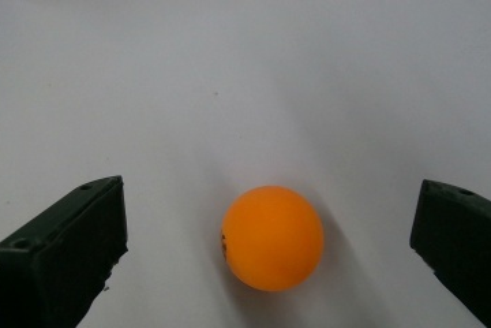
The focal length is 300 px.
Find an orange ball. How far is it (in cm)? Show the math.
Position in the image: (272, 234)
Endpoints: (272, 186), (272, 290)
Size in pixels = 290 − 186 = 104 px
Real size ≈ 3.8 cm
Depth = focal length × real size / size in pixels = 300 × 3.8 / 104 = 11.0 cm
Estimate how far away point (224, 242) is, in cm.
11.2
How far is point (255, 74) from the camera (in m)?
0.17
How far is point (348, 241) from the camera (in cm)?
13.3
